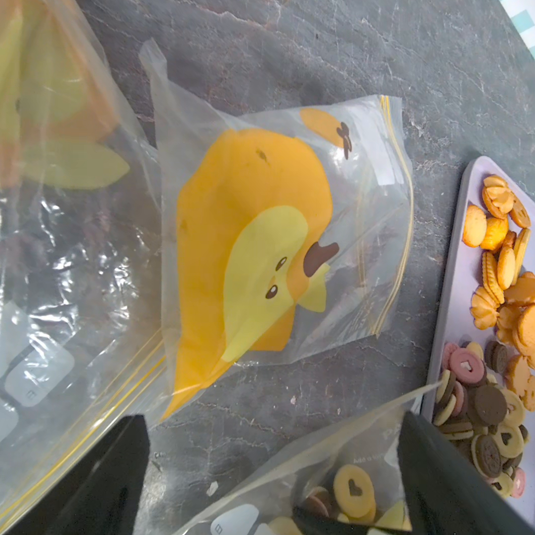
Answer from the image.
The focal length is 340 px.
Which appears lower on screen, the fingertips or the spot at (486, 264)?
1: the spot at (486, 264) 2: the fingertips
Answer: 2
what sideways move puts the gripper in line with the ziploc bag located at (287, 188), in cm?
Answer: 0.7 centimetres to the right
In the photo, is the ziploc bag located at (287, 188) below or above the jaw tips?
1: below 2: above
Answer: 2
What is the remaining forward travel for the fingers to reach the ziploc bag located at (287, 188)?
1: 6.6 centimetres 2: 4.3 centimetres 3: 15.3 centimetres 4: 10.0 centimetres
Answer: 1
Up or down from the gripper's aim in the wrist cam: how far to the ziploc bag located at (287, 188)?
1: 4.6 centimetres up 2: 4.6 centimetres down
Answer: 1
